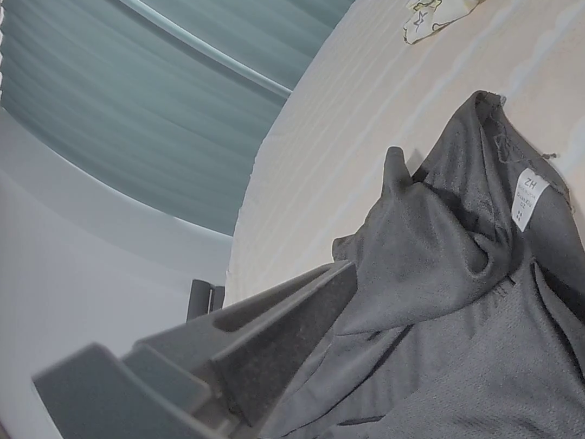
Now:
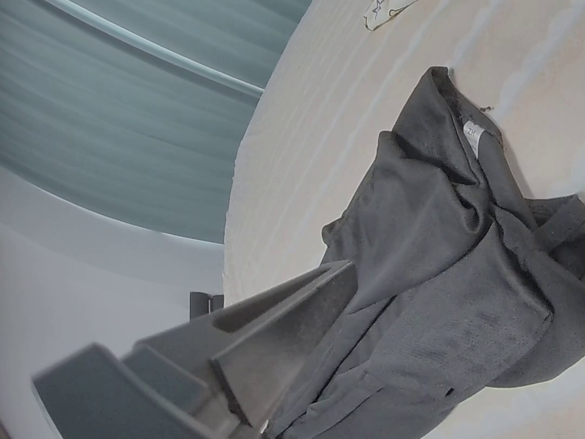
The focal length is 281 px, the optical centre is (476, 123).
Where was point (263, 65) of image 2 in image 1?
[294, 67]
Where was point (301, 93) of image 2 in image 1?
[328, 102]
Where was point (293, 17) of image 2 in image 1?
[328, 22]
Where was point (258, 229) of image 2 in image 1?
[267, 236]
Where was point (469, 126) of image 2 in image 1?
[528, 175]
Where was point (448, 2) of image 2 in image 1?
[502, 21]
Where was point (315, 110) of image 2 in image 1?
[341, 123]
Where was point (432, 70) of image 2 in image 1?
[478, 95]
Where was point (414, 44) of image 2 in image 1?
[459, 65]
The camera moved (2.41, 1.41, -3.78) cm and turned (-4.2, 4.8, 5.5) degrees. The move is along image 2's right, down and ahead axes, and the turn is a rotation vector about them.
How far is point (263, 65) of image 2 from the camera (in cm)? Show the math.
In image 1: (294, 67)
Lens distortion: too large to triangulate
Estimated depth ~ 133.9 cm
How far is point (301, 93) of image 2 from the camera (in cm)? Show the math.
In image 1: (328, 102)
Lens distortion: too large to triangulate
Estimated depth ~ 57.3 cm
